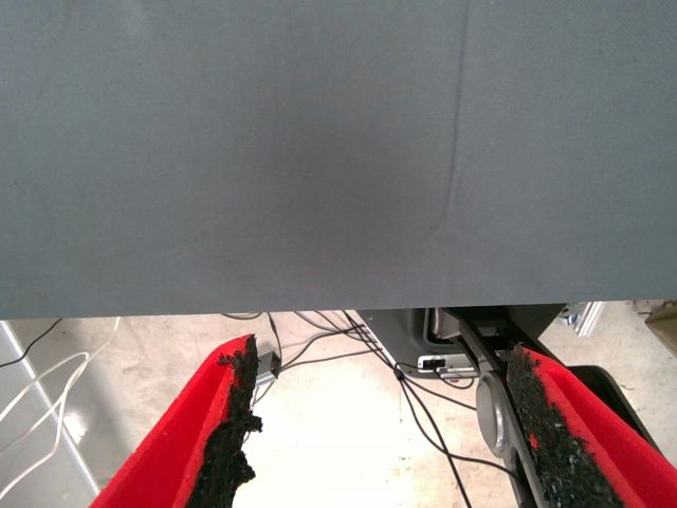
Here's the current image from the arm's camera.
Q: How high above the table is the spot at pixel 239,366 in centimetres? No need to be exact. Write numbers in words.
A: eighteen centimetres
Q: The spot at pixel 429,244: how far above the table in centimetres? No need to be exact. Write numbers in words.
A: zero centimetres
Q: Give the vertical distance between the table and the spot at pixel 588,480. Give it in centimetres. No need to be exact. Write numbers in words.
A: twenty-one centimetres
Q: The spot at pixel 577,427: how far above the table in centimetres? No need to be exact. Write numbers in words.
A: twenty centimetres
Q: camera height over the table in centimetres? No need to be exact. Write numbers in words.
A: twenty-four centimetres
